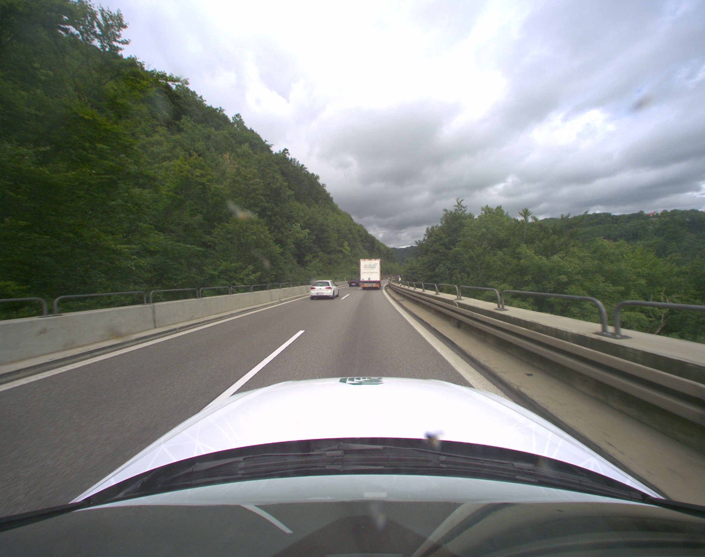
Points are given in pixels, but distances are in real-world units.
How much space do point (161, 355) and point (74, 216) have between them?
413 inches

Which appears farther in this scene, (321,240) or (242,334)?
(321,240)

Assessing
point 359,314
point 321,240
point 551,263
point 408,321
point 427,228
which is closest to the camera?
point 408,321

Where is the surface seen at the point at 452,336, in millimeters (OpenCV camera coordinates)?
(2241, 1385, 6202)

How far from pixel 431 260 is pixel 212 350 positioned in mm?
51554

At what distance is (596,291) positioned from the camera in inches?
570

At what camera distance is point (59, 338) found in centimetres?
541

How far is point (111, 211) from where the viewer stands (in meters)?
14.8

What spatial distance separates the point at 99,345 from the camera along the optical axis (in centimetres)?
577

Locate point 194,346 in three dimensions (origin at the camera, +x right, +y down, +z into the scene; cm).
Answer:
(-378, 159, 614)

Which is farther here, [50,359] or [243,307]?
[243,307]

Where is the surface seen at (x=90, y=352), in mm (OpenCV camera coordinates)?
(-5427, 1503, 5354)

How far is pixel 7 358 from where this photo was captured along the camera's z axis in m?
4.62

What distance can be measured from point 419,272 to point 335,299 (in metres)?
40.4

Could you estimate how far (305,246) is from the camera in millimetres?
66701

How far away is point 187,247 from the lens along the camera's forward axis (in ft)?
54.7

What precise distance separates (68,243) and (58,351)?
8.33 m

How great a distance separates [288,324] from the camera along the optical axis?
8961 mm

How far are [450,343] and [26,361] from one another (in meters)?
8.08

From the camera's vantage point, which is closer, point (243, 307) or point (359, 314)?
point (359, 314)

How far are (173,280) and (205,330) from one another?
9914 millimetres

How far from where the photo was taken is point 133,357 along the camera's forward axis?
5.34 metres

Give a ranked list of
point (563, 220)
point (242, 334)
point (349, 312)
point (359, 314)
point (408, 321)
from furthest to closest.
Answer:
point (563, 220)
point (349, 312)
point (359, 314)
point (408, 321)
point (242, 334)
